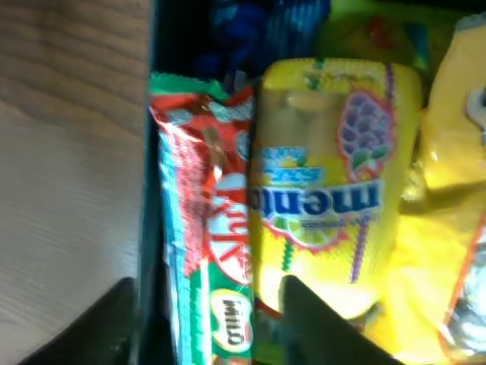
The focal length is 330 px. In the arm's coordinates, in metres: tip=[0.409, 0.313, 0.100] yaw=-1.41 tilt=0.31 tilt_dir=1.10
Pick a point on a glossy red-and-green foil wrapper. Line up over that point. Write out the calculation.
Glossy red-and-green foil wrapper: at (198, 233)
Where the gripper would land: (218, 269)
Offset right in the picture ≈ -0.006 m
Offset up in the picture ≈ 0.013 m
Picture right, in the arm's axes = (cos(yaw), sin(yaw)) = (cos(-1.41), sin(-1.41)) = (0.160, -0.987)
Picture up, in the arm's axes = (-sin(yaw), cos(yaw)) = (0.987, 0.160)
Move = offset right · picture right + offset up · picture up = -0.006 · (0.160, -0.987) + 0.013 · (0.987, 0.160) = (0.012, 0.008) m
Goal = tip + move = (0.409, 0.313) + (0.012, 0.008) = (0.421, 0.321) m
Length of the move = √(0.012² + 0.008²) = 0.014 m
Lined up before the move (within 0.02 m)? 0.014 < 0.02, so yes
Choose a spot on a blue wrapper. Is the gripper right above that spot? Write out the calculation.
Blue wrapper: at (268, 20)
Where the gripper would land: (218, 269)
Offset right in the picture ≈ 0.009 m
Offset up in the picture ≈ 0.090 m
Picture right, in the arm's axes = (cos(yaw), sin(yaw)) = (cos(-1.41), sin(-1.41)) = (0.160, -0.987)
Picture up, in the arm's axes = (-sin(yaw), cos(yaw)) = (0.987, 0.160)
Move = offset right · picture right + offset up · picture up = 0.009 · (0.160, -0.987) + 0.090 · (0.987, 0.160) = (0.090, 0.006) m
Goal = tip + move = (0.409, 0.313) + (0.090, 0.006) = (0.499, 0.319) m
Length of the move = √(0.090² + 0.006²) = 0.090 m
Lined up (within 0.02 m)? 0.090 ≥ 0.02, so no
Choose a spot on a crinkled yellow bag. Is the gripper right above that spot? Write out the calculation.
Crinkled yellow bag: at (481, 152)
Where the gripper would land: (218, 269)
Offset right in the picture ≈ 0.084 m
Offset up in the picture ≈ 0.040 m
Picture right, in the arm's axes = (cos(yaw), sin(yaw)) = (cos(-1.41), sin(-1.41)) = (0.160, -0.987)
Picture up, in the arm's axes = (-sin(yaw), cos(yaw)) = (0.987, 0.160)
Move = offset right · picture right + offset up · picture up = 0.084 · (0.160, -0.987) + 0.040 · (0.987, 0.160) = (0.053, -0.077) m
Goal = tip + move = (0.409, 0.313) + (0.053, -0.077) = (0.462, 0.236) m
Length of the move = √(0.053² + (-0.077)²) = 0.093 m
Lined up (within 0.02 m)? 0.093 ≥ 0.02, so no
